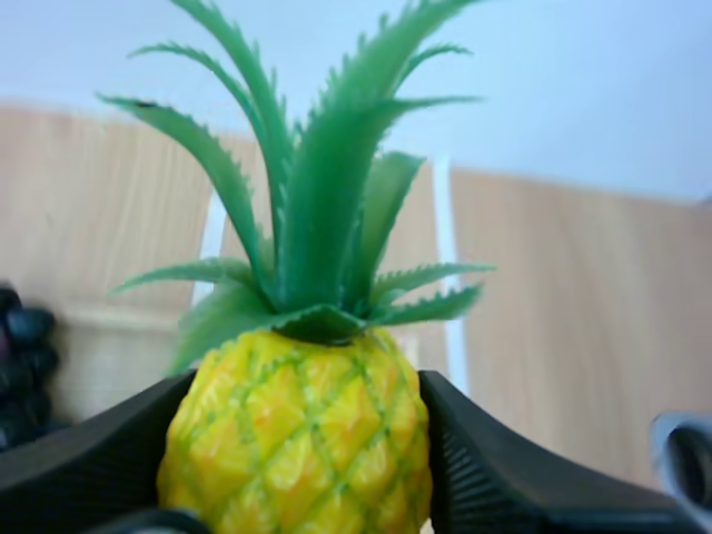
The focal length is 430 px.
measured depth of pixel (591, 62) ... 10.1 inches
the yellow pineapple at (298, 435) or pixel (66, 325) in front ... The yellow pineapple at (298, 435)
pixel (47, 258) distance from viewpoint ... 10.2 inches
